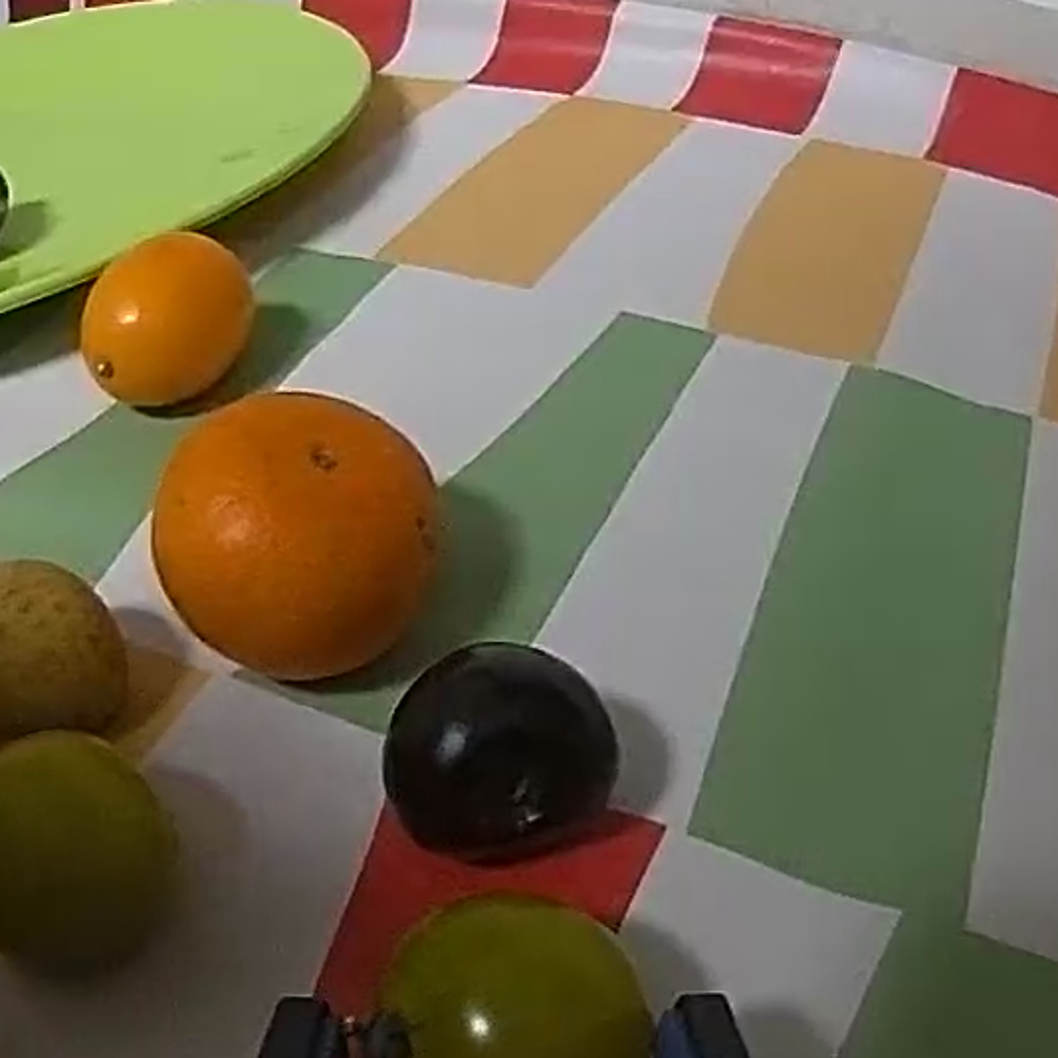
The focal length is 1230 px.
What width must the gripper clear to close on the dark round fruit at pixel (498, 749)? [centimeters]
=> 2.8 centimeters
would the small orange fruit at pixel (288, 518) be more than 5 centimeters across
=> no
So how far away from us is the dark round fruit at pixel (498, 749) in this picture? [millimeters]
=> 139 millimeters
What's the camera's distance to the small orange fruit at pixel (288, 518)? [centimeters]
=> 15.3 centimeters
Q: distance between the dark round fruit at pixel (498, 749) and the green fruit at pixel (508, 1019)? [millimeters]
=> 35 millimeters
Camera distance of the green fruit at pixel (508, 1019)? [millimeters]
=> 114 millimeters
